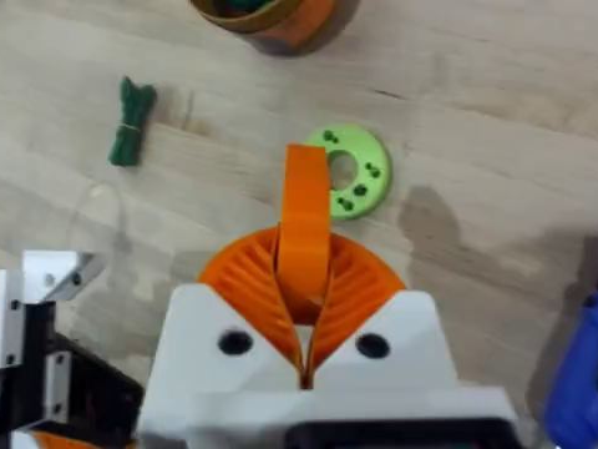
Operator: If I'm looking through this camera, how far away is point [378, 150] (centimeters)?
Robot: 40.8
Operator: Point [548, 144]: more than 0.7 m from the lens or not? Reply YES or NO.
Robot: NO
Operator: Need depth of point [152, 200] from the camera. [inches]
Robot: 20.5
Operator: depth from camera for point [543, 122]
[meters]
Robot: 0.378
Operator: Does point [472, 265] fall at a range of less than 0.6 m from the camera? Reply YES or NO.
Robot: YES
